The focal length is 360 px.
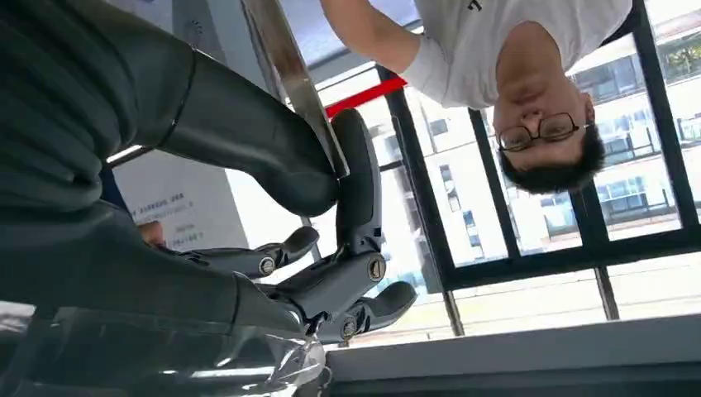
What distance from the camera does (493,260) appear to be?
3438 mm

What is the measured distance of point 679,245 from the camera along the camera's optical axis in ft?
9.022

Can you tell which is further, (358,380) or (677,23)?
(358,380)

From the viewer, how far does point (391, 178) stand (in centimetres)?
387.5

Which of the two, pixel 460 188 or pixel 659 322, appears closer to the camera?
pixel 659 322

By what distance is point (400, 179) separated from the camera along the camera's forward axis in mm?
3830

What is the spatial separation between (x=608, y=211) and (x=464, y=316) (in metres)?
1.698

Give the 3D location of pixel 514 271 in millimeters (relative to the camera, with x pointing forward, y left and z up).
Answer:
(3315, -1523, -657)

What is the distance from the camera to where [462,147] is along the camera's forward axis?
348.3 cm

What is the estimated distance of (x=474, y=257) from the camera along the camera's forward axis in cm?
351.6

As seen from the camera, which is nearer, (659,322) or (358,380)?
(659,322)

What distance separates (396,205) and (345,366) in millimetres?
1764

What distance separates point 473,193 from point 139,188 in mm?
3346

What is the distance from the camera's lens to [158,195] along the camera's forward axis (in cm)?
352.7

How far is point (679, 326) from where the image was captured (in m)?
2.484

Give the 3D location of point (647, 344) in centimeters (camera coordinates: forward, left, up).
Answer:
(256.8, -215.2, -104.0)

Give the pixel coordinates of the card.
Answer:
(288, 74)

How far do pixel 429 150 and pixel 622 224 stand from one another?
174.9 centimetres
